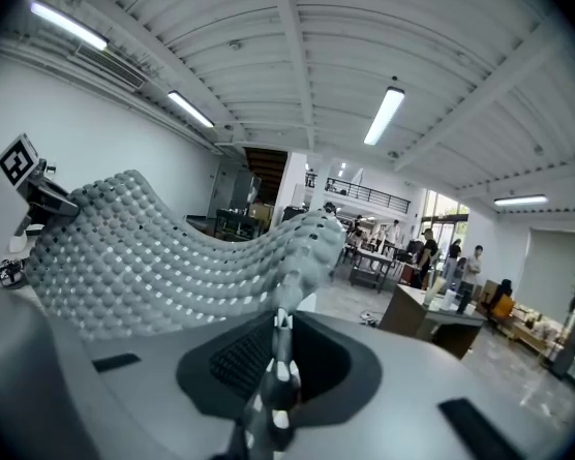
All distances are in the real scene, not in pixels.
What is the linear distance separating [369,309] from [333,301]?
2.008 ft

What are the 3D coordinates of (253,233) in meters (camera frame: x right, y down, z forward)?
(-0.746, 0.069, 3.424)

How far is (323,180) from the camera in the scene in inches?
124.58

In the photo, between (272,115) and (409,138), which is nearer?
(409,138)

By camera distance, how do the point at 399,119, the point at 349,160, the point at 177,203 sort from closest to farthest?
the point at 399,119
the point at 349,160
the point at 177,203

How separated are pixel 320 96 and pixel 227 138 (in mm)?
2628

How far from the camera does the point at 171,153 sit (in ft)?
9.81

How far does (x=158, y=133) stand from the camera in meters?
2.51

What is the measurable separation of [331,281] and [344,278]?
1.931ft

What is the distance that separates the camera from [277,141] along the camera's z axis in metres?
3.24

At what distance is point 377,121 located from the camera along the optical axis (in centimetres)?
151.7

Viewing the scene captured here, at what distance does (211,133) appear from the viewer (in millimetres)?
3332

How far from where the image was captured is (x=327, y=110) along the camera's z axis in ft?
6.60

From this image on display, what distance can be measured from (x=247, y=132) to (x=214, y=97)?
1297 mm

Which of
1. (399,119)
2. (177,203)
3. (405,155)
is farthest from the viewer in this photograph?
(177,203)

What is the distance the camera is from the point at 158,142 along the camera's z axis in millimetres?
2586

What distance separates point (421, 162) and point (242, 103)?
3521 mm

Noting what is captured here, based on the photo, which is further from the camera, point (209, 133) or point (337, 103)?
point (209, 133)

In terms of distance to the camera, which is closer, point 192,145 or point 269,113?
point 269,113

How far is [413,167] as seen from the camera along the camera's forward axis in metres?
2.72

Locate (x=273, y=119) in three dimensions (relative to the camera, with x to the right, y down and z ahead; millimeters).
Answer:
(-262, -2103, 2614)

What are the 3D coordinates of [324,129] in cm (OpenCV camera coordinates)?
(62.3, -170.6, 236.8)

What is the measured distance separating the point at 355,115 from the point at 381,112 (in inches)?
27.24
